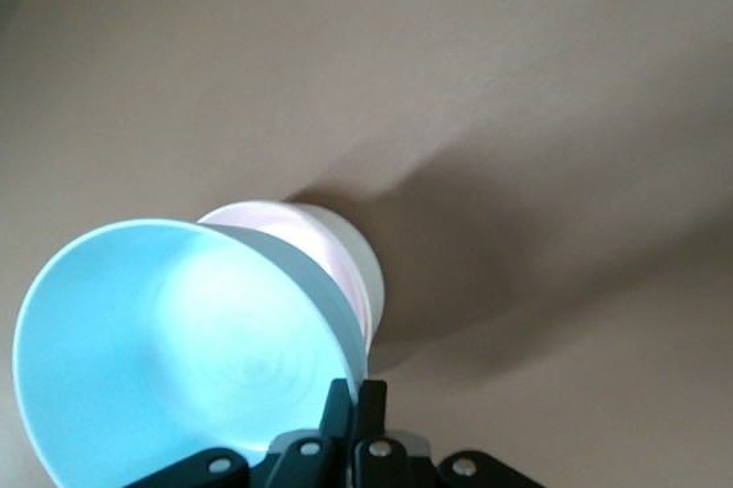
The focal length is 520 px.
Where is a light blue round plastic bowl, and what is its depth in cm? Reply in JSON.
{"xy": [171, 338], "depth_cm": 19.8}
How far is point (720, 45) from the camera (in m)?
0.22
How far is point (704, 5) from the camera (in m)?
0.22
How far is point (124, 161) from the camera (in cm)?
36.5
